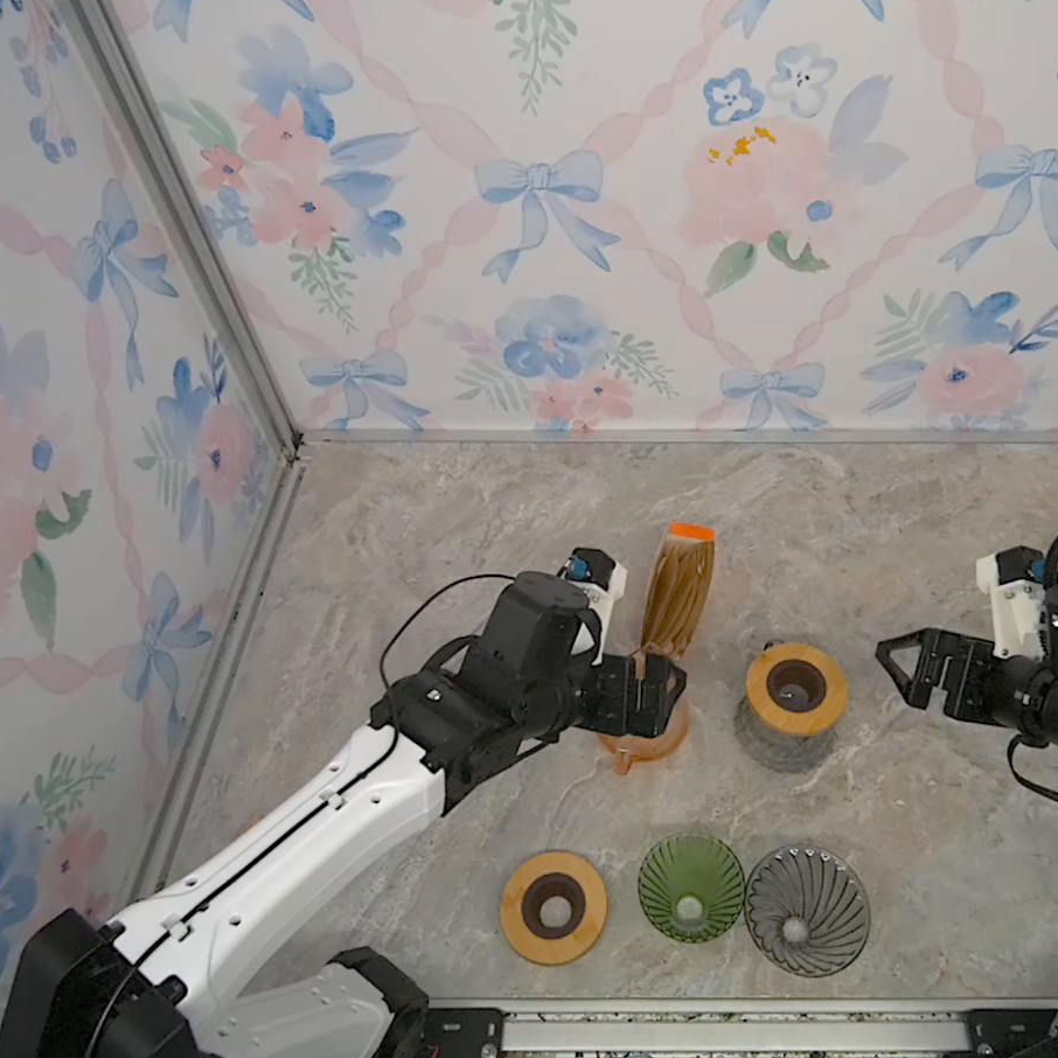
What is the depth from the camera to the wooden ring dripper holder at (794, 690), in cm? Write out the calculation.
True span ≈ 9.8 cm
Edge pixels: (759, 654), (830, 725)
Span in the image = √((830 - 759)² + (725 - 654)²) = 100 px
Focal length ≈ 870 px
Distance from the camera = focal length · true span / span in the image = 870 · 9.8 / 100 = 85.3 cm
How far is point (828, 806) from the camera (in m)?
0.909
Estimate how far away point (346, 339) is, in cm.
115.8
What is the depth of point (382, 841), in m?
0.515
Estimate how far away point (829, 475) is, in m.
1.216
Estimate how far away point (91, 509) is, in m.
0.842
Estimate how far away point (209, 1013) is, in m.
0.425
